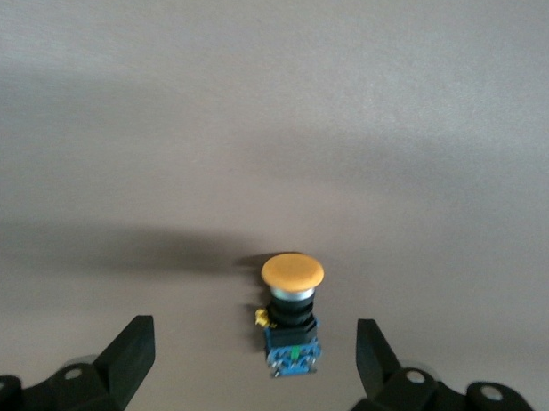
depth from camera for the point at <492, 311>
The camera is 27.7 cm from the point at <492, 311>.
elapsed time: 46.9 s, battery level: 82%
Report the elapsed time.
The elapsed time is 46.9 s.
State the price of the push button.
Can't tell from the photo.
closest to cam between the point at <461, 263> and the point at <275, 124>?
That would be the point at <275, 124>.
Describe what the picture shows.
A push button with a round yellow-orange top and a blue base sits on a plain grayish surface, with black gripper fingers at the lower left and right.
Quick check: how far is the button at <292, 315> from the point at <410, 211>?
It comes to 10.9 cm.
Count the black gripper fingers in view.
Two.
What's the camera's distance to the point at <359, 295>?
Maybe 25.4 cm.
